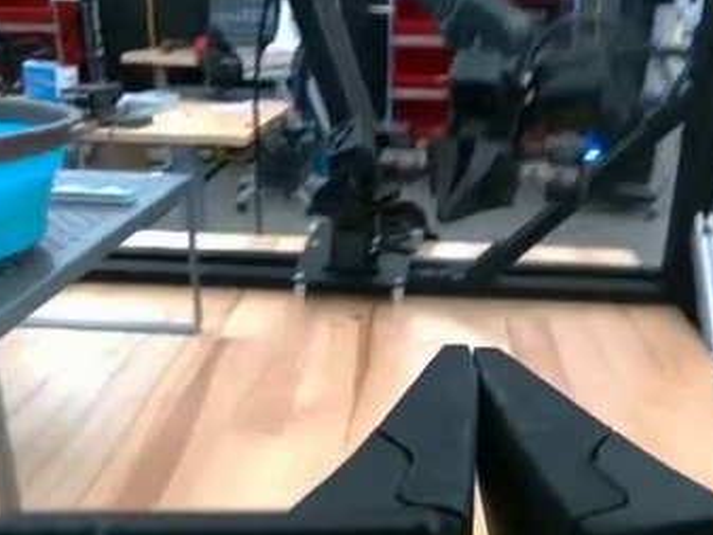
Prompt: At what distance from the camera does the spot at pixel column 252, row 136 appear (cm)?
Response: 197.6 cm

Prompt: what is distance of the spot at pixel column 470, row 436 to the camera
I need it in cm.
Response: 7.5 cm

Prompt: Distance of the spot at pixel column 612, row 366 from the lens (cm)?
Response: 60.8 cm

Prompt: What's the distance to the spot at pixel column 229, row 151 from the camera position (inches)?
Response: 77.1 in

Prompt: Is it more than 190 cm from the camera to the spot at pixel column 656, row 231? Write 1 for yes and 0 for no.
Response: 1

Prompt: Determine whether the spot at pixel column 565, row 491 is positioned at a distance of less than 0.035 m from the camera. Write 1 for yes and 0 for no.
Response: 0

